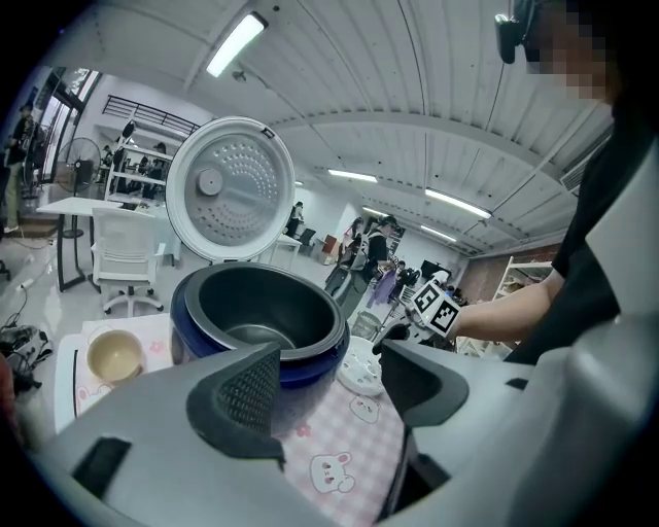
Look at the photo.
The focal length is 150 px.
farther one between the surface at (263, 322) and the surface at (351, 372):
the surface at (351, 372)
farther one between the surface at (435, 289) and the surface at (429, 267):
the surface at (429, 267)
farther one between the surface at (240, 259) and the surface at (341, 204):
the surface at (341, 204)
distance the surface at (223, 246) to the surface at (351, 372):
47.2cm
camera depth of the surface at (223, 246):
27.0cm
